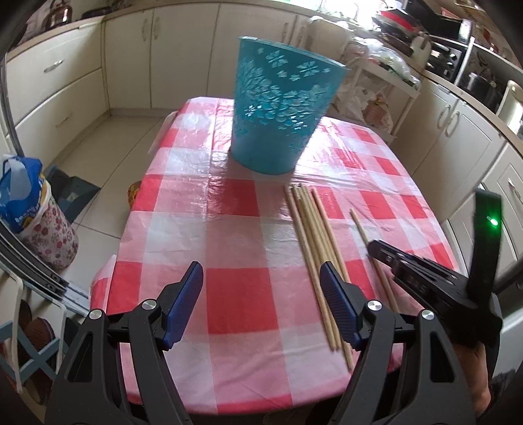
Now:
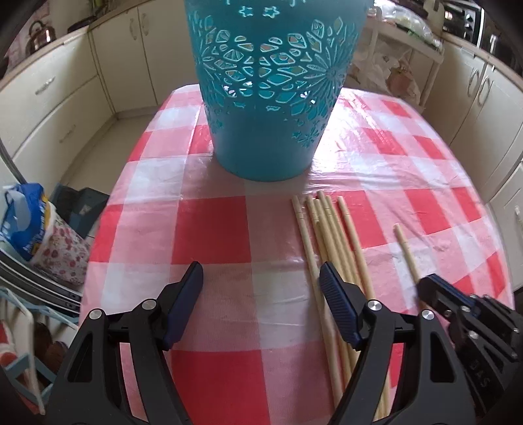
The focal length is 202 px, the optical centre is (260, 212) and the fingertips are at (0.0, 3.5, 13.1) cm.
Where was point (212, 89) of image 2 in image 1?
[248, 110]
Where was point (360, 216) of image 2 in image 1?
[326, 201]
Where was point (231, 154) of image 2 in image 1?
[248, 153]
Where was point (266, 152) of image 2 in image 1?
[271, 154]
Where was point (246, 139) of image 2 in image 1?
[261, 144]
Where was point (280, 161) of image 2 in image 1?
[278, 162]
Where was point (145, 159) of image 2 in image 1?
[177, 147]
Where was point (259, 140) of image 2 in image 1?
[269, 145]
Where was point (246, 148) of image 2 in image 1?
[259, 149]
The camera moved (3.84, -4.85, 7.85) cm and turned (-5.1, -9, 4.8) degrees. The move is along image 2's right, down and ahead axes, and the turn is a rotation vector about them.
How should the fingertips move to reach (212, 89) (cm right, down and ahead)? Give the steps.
Same point in image 1: (248, 110)
Lens distortion: too large to triangulate
Estimated depth ≈ 11.1 cm
Right of the camera ≈ -3.1 cm
Down from the camera ≈ -8.0 cm
Offset = (right, down, depth) - fingertips = (-3.1, -8.0, 11.1) - (0.0, 3.5, 13.1) = (-3.1, -11.5, -2.0) cm
Between the fingers? no
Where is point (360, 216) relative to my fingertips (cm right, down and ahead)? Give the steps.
Same point in image 1: (326, 201)
Lens distortion: small
With the camera's turn undone = (326, 201) rotated by (5.1, 9, -4.8) degrees = (362, 174)
Parallax in y = 174 - 216 = -42 px
Pixels from centre = 174 - 212 = -38 px
Depth = (focal length × move down - pixels from centre × move ahead) / parallax = (202 × (-4.85) - (-38) × 7.85) / (-42) = (-979.7 - (-298.3)) / (-42) = -681.4 / (-42) = 16.2 cm
Right of the camera ≈ 8.8 cm
Down from the camera ≈ 0.4 cm
Offset = (right, down, depth) - fingertips = (8.8, 0.4, 16.2) - (0.0, 3.5, 13.1) = (8.8, -3.1, 3.1) cm
Between the fingers? no
